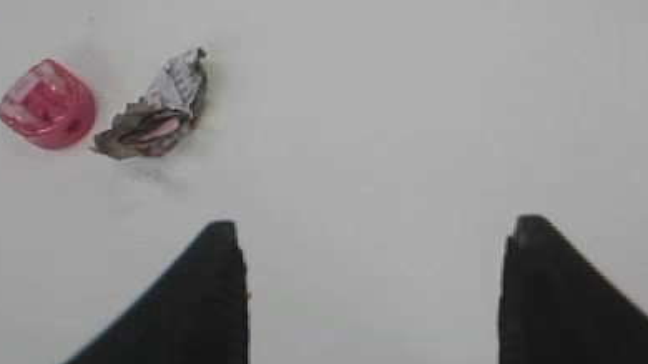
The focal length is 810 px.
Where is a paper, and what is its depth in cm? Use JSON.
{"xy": [153, 123], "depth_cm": 36.0}
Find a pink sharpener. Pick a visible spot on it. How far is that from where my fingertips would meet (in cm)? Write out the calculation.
Where the fingertips would meet: pixel (369, 242), depth: about 12.1 cm
Pink sharpener: pixel (47, 107), depth: about 38.1 cm
Forward = object depth - fingertip depth = 38.1 - 12.1 = 26.0 cm
Right of the fingertips: about -15.2 cm
Down from the fingertips: about -0.9 cm
Total distance = sqrt(forward^2 + right^2 + down^2) = sqrt(26.0^2 + (-15.2)^2 + (-0.9)^2) = 30.1 cm
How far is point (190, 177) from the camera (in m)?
0.37
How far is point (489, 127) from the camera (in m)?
0.36
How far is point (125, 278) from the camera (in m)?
0.35
